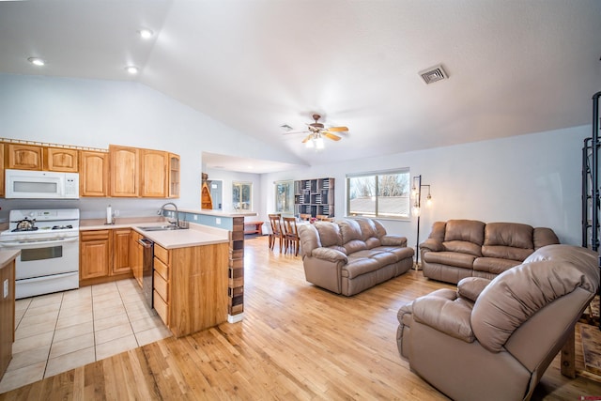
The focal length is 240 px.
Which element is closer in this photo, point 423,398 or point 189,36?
point 423,398

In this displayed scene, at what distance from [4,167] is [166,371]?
375cm

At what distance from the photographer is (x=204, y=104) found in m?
4.93

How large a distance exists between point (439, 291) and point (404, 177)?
405cm

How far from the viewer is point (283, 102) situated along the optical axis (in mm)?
4324

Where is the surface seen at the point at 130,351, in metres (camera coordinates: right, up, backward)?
(-1.52, -1.35, -2.16)

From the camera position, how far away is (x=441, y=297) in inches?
76.7

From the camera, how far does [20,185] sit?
11.0ft

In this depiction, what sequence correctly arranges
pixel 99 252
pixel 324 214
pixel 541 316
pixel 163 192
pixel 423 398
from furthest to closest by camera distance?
pixel 324 214 > pixel 163 192 > pixel 99 252 > pixel 423 398 > pixel 541 316

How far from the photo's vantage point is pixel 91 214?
13.8 feet

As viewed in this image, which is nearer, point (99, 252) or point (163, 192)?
point (99, 252)

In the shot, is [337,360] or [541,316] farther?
[337,360]

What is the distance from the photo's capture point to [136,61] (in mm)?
3732

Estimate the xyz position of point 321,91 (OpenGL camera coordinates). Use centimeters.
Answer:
(33, 172, -380)

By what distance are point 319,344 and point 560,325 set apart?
5.61 ft

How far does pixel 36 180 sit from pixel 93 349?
2793 millimetres

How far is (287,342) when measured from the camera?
2312 millimetres

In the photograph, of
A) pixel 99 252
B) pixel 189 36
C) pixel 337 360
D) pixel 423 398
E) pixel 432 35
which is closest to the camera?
pixel 423 398

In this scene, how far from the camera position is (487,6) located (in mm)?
2148

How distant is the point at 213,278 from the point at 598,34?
14.6 ft

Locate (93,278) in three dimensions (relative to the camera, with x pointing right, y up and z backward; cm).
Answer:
(-321, -121, -375)

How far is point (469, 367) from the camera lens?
1530 millimetres

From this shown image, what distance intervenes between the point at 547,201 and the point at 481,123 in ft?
5.57
